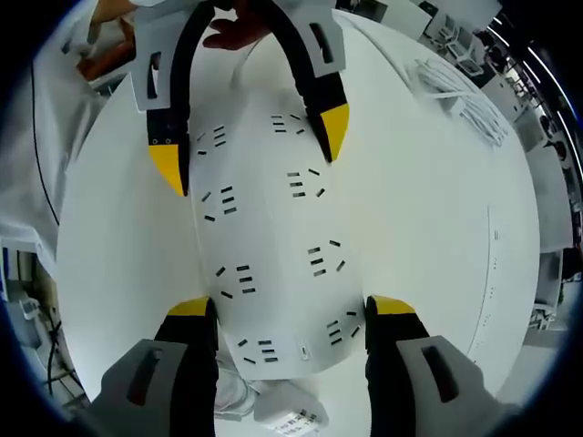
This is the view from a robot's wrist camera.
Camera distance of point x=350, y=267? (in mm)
108 millimeters

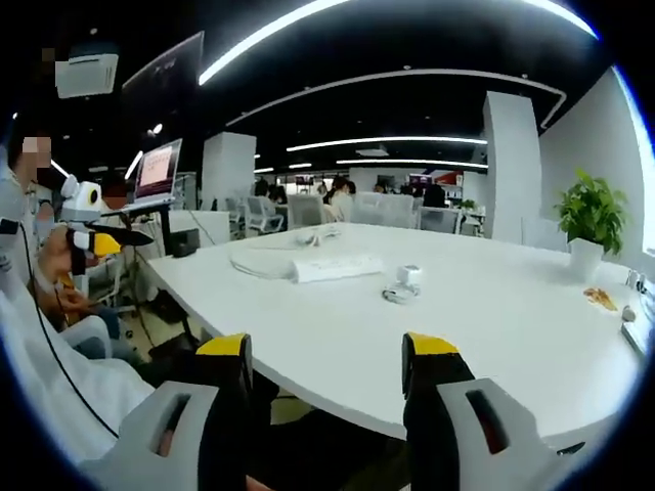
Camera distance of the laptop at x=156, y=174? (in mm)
680 millimeters

